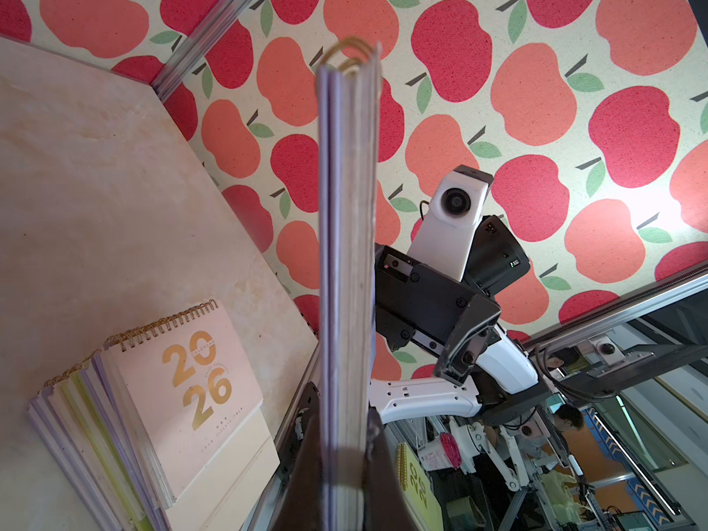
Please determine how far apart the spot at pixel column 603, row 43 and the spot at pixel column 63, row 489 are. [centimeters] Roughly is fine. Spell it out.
Ninety-nine centimetres.
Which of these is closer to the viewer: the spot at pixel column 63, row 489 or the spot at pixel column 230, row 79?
The spot at pixel column 63, row 489.
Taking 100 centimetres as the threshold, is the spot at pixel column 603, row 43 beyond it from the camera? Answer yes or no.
No.
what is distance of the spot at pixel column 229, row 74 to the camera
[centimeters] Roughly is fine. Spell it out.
Seventy centimetres.
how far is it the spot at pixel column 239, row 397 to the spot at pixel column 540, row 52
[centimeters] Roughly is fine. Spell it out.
Seventy-eight centimetres.
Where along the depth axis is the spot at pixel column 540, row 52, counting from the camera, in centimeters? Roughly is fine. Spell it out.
Sixty-one centimetres.
